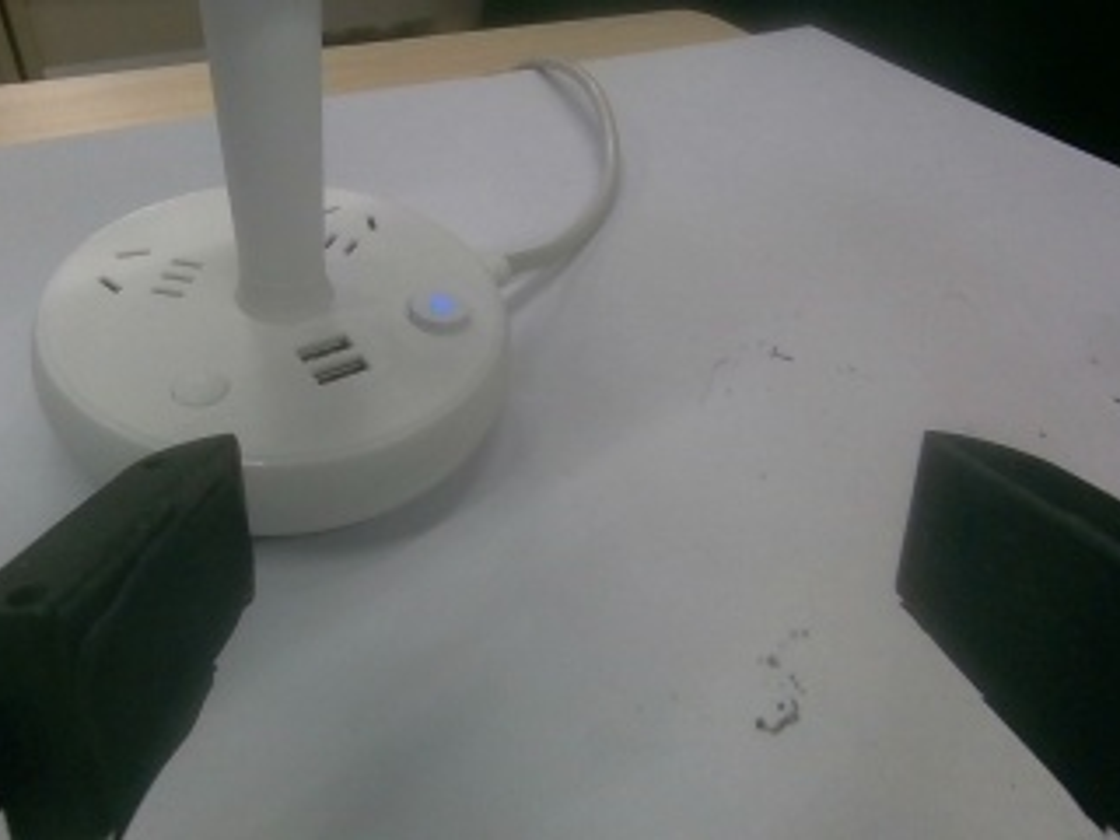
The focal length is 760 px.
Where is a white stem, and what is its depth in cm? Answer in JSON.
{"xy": [239, 54], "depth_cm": 14.2}
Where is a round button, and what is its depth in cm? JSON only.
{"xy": [197, 390], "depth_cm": 16.6}
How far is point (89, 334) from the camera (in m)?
0.173
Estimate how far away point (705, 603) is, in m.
0.182
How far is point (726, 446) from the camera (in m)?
0.221
